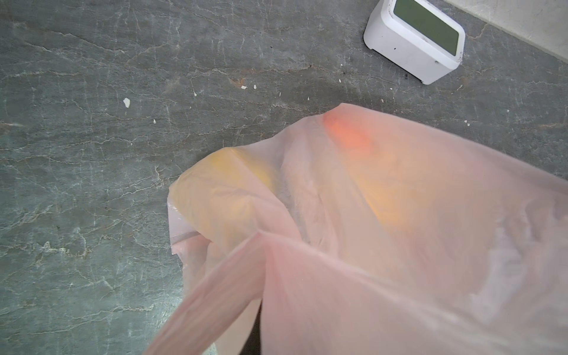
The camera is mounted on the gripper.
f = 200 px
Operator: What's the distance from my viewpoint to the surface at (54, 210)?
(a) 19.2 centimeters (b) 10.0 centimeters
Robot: (a) 19.2 centimeters
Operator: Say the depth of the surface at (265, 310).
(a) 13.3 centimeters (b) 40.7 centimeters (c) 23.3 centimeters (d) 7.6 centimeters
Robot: (d) 7.6 centimeters
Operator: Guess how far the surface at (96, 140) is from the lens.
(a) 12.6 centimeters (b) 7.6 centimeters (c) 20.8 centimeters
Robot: (c) 20.8 centimeters
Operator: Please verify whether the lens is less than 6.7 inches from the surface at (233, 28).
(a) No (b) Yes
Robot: (a) No
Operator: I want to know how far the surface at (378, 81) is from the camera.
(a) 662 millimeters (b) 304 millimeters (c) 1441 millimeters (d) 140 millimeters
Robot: (b) 304 millimeters
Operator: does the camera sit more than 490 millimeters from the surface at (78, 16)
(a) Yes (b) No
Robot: (b) No
